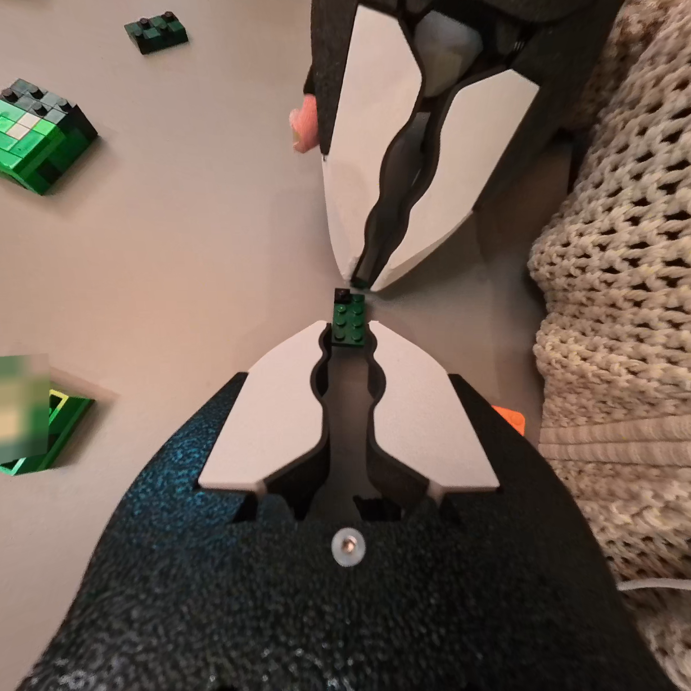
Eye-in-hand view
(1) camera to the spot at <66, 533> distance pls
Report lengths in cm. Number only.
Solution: 11.9
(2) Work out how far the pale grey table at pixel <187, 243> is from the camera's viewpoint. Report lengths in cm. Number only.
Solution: 15.8
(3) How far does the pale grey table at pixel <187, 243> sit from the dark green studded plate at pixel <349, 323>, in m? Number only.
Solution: 0.100
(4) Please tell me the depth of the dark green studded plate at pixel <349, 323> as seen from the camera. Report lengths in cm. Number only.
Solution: 14.3
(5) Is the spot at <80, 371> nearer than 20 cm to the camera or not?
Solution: Yes
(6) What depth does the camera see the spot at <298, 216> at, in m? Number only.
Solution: 0.172
